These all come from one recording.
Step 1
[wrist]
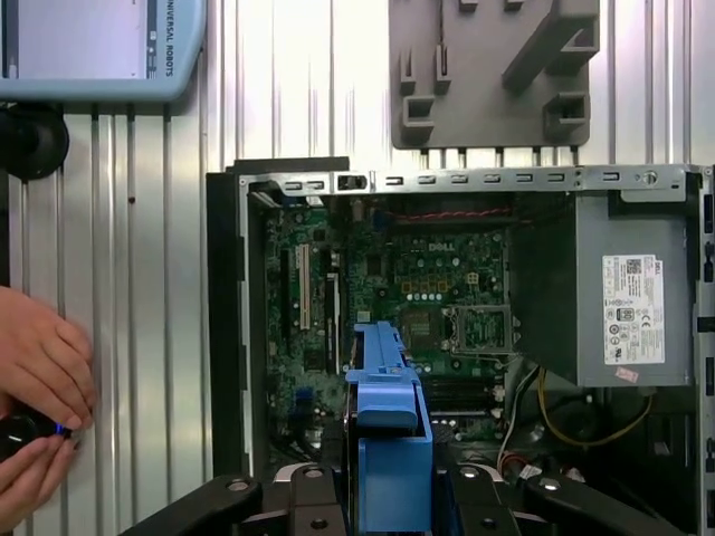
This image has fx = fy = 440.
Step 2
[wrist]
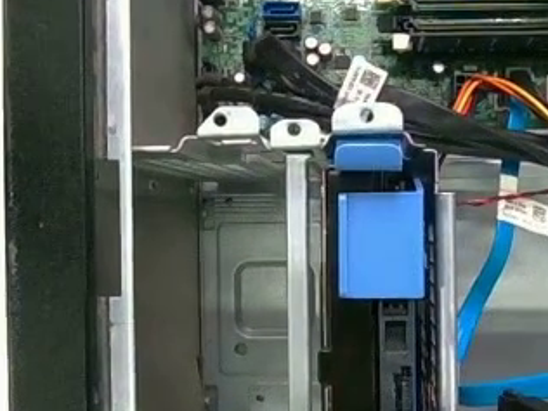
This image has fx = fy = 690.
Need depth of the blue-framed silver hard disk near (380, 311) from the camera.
6.8 inches
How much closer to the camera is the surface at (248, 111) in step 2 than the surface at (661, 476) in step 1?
6.8 inches
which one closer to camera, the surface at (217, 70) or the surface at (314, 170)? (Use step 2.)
The surface at (314, 170)
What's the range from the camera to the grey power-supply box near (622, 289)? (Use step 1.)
12.3 inches
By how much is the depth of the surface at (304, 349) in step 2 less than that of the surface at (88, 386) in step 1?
11.6 inches
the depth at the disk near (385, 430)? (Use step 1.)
5.1 inches
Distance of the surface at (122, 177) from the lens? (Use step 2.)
6.6 inches
